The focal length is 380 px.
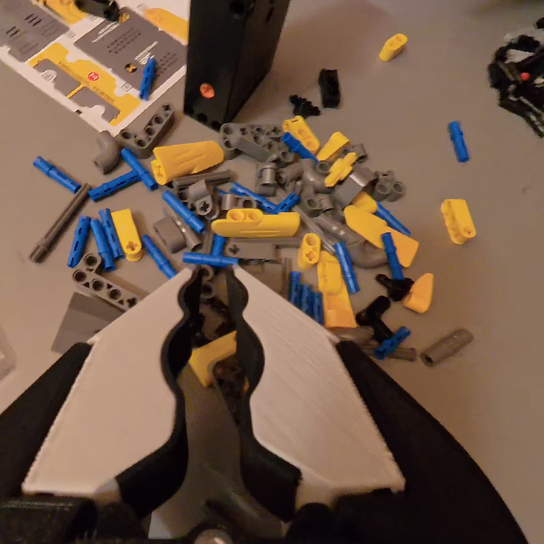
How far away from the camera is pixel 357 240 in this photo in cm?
18.6

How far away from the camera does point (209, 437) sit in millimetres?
141

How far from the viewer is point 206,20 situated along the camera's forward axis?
0.155 m

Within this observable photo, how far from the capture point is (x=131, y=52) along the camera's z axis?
20.8cm

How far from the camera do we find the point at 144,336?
0.092m

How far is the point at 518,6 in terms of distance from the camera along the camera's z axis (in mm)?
303

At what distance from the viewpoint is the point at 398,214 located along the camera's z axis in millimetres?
209

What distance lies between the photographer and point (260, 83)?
22.1 cm

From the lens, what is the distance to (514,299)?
0.205m
